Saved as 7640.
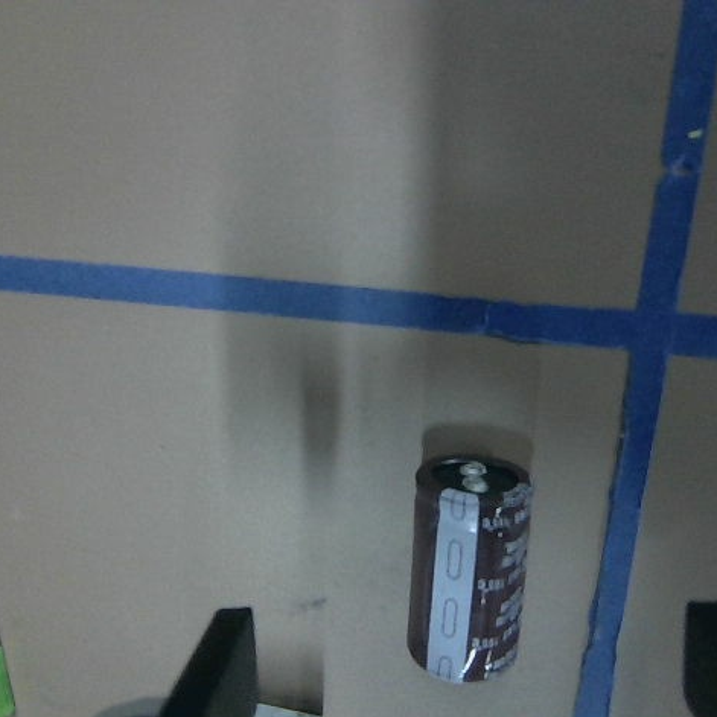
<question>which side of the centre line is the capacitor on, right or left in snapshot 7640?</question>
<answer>right</answer>
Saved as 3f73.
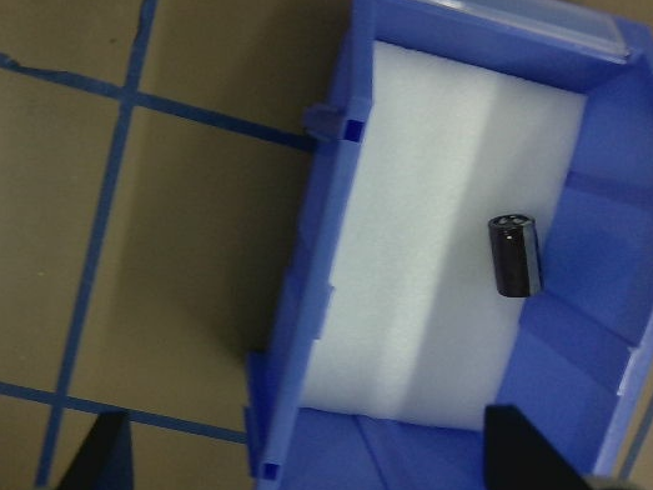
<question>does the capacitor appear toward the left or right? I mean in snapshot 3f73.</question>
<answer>right</answer>
